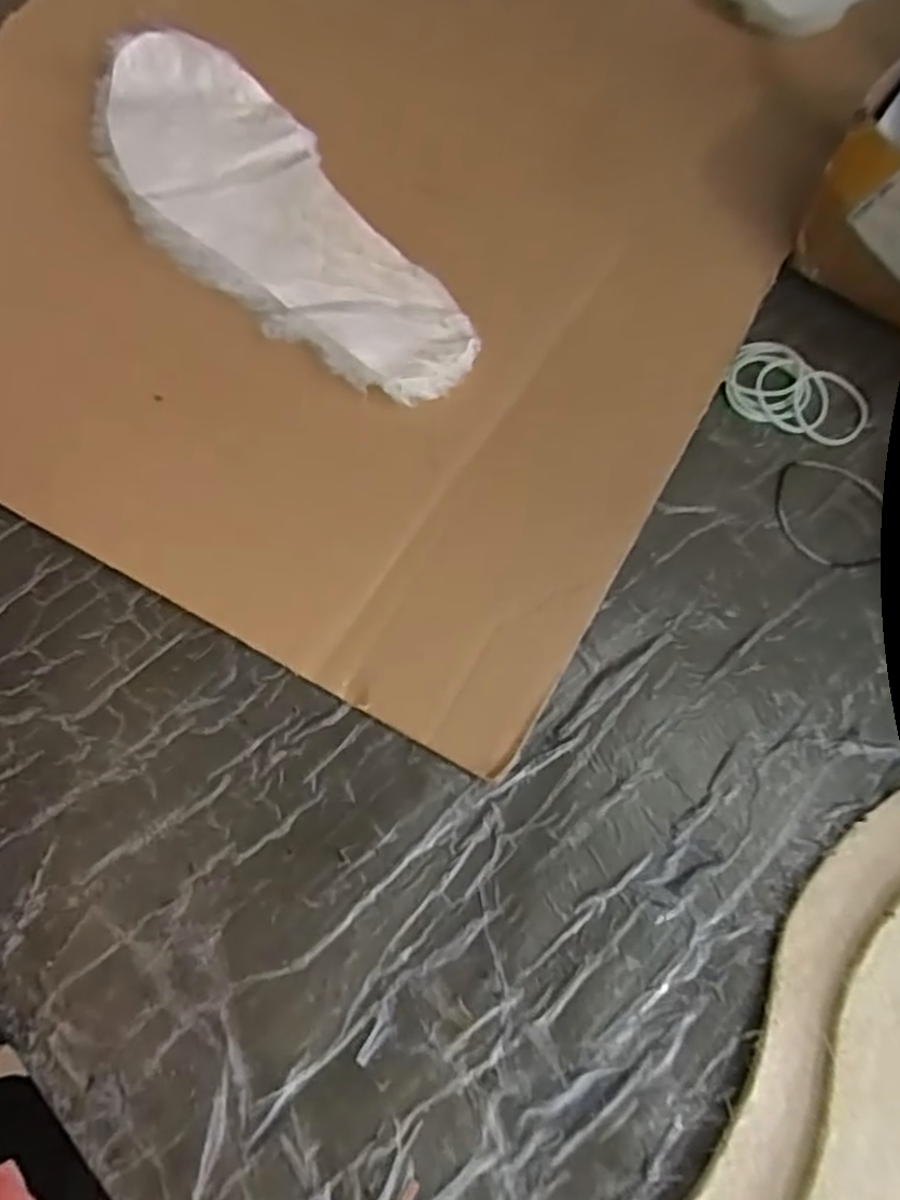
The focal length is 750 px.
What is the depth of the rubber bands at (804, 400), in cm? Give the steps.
Edges: (726, 372), (869, 419)
Actual span ≈ 8.0 cm
Span in the image = sqrt((869 - 726)^2 + (419 - 372)^2) = 151 px
Distance = focal length * actual span / span in the image = 750 * 8.0 / 151 = 39.7 cm
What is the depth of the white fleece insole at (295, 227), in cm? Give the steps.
Edges: (110, 42), (463, 378)
Actual span ≈ 26.4 cm
Span in the image = sqrt((463 - 110)^2 + (378 - 42)^2) = 487 px
Distance = focal length * actual span / span in the image = 750 * 26.4 / 487 = 40.7 cm
